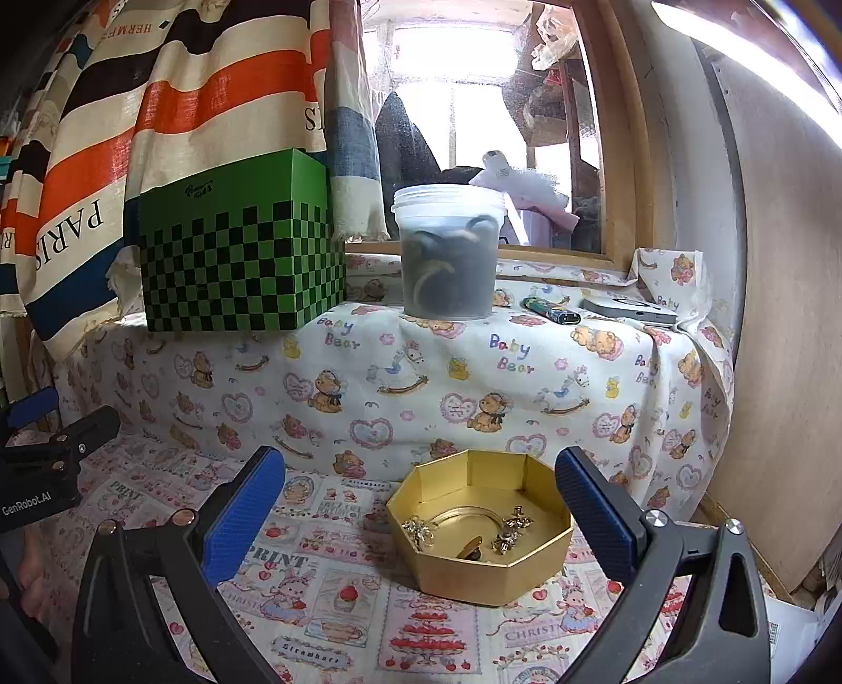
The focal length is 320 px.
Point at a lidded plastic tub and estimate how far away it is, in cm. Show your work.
Pixel: (447, 252)
Opposite edges: (401, 252), (497, 252)
Size in pixels = 497 - 401 = 96 px
Actual size: about 7.6 cm
Depth = focal length * actual size / size in pixels = 320 * 7.6 / 96 = 25.3 cm
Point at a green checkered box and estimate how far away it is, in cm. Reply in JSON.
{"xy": [237, 252], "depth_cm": 20.1}
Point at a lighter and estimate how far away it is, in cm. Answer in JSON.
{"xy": [552, 310], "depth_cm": 25.7}
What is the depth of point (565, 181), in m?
0.413
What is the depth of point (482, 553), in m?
0.187
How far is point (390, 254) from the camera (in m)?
0.347
